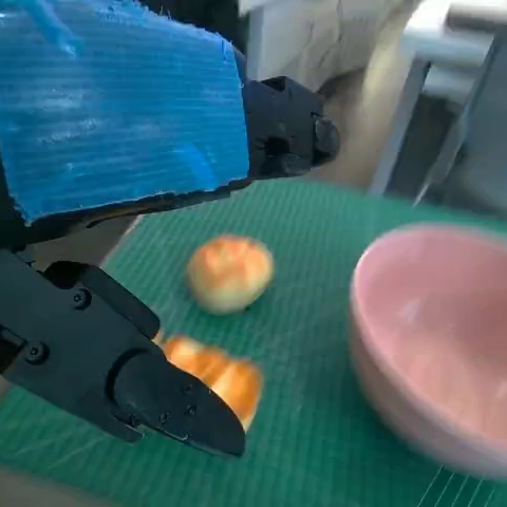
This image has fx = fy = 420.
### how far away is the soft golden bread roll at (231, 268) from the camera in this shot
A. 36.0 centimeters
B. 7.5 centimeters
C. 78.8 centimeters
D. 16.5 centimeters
A

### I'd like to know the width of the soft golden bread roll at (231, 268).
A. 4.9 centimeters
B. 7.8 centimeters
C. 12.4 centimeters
B

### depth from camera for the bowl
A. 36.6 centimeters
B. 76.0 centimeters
A

